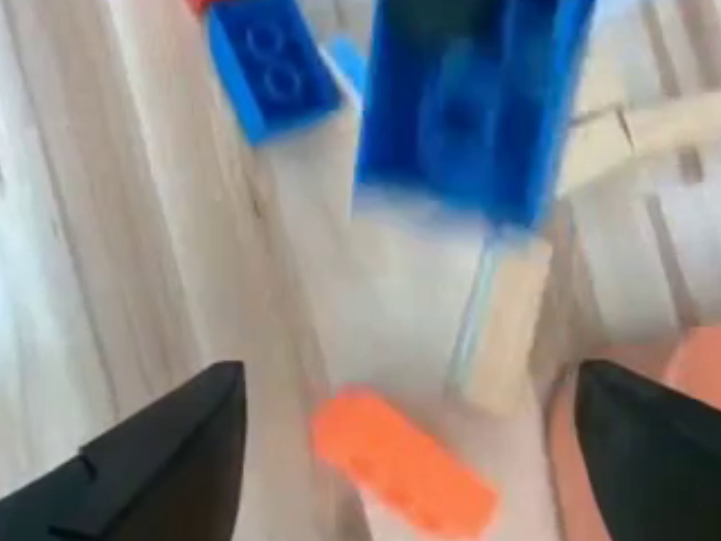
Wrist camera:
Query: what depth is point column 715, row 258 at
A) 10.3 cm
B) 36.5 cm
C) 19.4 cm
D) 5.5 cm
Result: B
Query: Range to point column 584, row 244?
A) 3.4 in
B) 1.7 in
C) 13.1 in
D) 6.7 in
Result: C
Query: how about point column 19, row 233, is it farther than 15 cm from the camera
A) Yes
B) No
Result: A
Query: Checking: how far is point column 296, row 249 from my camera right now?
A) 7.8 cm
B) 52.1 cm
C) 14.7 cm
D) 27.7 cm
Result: D
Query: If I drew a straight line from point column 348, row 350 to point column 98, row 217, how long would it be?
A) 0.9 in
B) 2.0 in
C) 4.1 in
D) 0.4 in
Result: C
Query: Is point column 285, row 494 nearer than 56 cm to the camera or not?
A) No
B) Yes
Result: B
